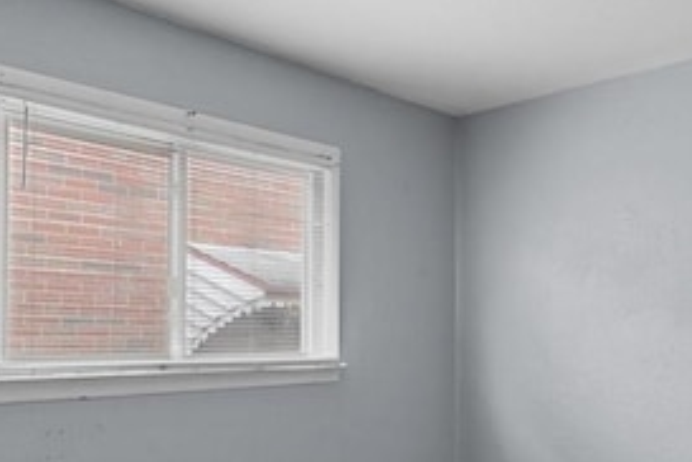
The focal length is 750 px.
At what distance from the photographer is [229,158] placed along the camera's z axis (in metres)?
3.12

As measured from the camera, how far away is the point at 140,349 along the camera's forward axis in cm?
273

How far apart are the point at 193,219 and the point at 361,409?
3.97 ft

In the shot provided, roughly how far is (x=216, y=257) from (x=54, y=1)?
1.06m

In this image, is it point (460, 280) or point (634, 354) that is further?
point (460, 280)

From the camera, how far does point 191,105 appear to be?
297 centimetres

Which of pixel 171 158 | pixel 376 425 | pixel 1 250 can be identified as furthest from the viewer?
pixel 376 425

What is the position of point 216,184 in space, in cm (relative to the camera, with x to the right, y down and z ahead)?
(-52, -17, 308)

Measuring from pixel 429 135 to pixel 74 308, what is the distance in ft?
7.02

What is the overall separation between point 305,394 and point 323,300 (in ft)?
1.47

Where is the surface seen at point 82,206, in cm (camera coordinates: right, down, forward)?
(-92, -7, 264)

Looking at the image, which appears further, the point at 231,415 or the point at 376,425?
the point at 376,425

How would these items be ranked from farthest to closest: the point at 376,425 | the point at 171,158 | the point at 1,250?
the point at 376,425 → the point at 171,158 → the point at 1,250

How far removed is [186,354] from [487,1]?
1.70 meters

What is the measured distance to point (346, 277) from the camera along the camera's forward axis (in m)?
3.50

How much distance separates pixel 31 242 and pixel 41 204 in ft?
0.44

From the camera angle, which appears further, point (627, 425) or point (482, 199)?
point (482, 199)

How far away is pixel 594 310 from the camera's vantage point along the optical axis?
348 cm

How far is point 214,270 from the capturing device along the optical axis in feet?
9.96

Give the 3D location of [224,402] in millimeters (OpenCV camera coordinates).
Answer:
(-488, 691, 2924)

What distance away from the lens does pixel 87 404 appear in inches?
99.1

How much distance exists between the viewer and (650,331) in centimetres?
327

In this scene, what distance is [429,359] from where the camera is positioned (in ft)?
12.7
